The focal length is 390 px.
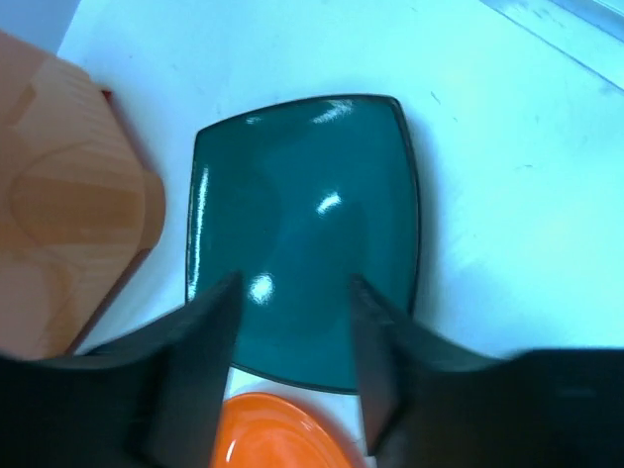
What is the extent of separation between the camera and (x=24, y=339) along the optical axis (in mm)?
340

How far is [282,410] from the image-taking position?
0.257 m

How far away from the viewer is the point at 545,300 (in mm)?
193

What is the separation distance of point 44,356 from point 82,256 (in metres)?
0.162

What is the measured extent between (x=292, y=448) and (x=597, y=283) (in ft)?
0.693

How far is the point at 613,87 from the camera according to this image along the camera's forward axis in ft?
0.602

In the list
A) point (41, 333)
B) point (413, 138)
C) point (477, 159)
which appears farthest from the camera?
point (41, 333)

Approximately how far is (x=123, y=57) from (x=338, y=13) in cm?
25.9

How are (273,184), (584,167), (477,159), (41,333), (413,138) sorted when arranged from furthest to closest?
(41,333), (273,184), (413,138), (477,159), (584,167)

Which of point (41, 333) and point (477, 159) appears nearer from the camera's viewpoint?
point (477, 159)

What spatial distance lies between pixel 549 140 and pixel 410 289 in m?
0.103

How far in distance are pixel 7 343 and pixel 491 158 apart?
1.322ft

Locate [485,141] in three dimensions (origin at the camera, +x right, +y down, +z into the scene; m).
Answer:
(0.095, -0.050, 0.212)

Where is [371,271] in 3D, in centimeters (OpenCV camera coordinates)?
(3.4, 2.2, 22.3)

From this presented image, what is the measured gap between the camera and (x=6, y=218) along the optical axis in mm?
240

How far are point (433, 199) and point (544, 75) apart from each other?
83mm

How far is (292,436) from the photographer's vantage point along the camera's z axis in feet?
0.858

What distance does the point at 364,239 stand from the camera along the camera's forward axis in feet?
0.743

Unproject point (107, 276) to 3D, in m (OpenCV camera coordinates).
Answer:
(-0.184, 0.038, 0.345)

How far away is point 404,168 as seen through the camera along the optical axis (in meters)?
0.213

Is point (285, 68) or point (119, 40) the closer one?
point (285, 68)

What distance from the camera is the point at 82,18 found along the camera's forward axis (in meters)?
0.456
